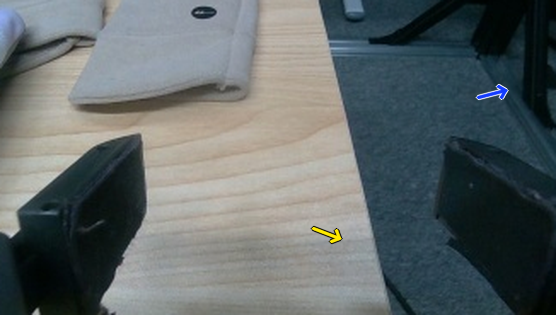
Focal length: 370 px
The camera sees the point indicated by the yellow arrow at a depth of 13.4cm.
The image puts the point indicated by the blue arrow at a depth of 112.1cm.
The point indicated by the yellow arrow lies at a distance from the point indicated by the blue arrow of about 120.1cm.
